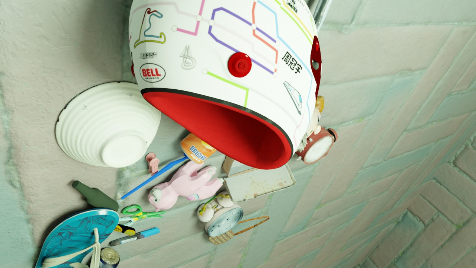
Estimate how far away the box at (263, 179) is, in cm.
88.9
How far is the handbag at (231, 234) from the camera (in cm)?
104.3
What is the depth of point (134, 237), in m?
0.836
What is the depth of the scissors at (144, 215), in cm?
80.7
